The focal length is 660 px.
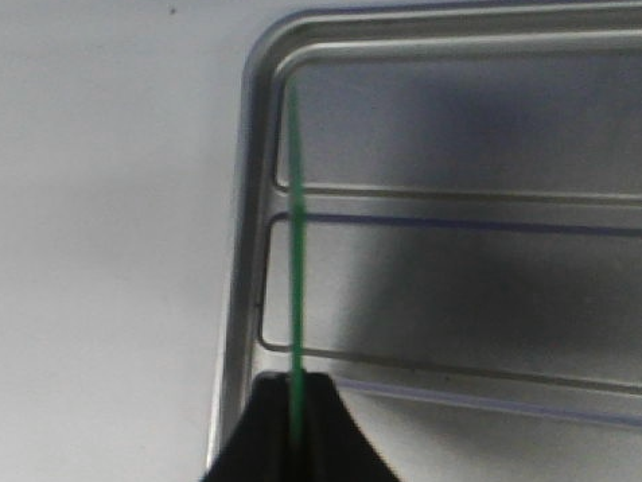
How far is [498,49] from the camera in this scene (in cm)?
17.3

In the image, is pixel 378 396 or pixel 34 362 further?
pixel 34 362

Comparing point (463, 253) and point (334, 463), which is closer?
point (334, 463)

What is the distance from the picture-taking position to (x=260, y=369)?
0.185 m

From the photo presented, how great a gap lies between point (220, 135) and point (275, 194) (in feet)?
0.085

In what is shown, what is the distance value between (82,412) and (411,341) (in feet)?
0.339

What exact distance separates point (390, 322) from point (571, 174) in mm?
58

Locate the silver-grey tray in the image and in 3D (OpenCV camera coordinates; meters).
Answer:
(244, 208), at (-0.022, -0.009, 0.187)

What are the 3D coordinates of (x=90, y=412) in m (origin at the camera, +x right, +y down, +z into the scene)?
(-0.070, 0.052, 0.199)

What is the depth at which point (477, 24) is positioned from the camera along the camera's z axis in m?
0.174

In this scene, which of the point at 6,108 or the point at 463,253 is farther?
the point at 6,108

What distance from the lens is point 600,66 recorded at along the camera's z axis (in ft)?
0.548

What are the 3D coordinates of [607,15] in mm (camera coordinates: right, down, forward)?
(70, -55, 166)

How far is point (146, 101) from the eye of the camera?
202 millimetres

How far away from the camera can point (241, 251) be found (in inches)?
7.35

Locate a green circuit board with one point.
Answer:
[296,234]

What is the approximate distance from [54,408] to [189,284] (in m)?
0.059

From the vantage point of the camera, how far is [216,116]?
7.70 inches

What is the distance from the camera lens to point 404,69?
17.9 cm
